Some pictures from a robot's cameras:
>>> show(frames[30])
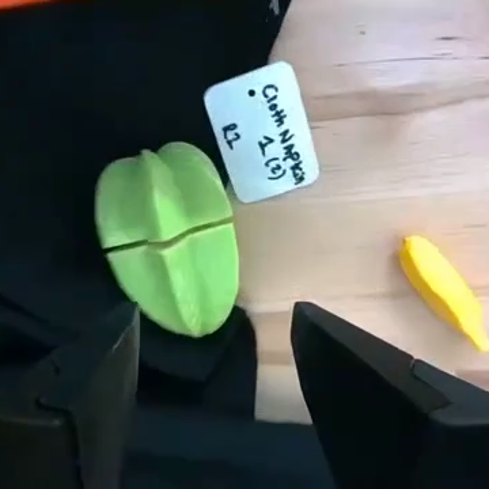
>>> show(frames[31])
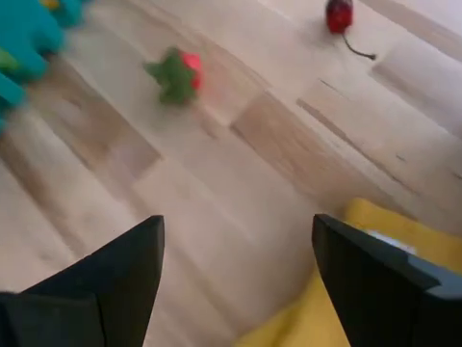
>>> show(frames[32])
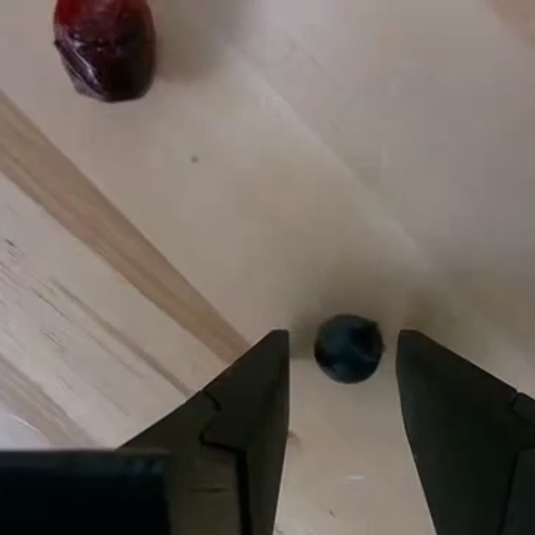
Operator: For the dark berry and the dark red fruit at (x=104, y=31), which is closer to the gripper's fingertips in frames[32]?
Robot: the dark berry
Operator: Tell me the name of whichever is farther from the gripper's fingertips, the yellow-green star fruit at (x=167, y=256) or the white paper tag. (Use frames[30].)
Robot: the white paper tag
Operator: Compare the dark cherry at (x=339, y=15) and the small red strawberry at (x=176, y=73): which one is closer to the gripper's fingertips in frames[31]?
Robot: the small red strawberry
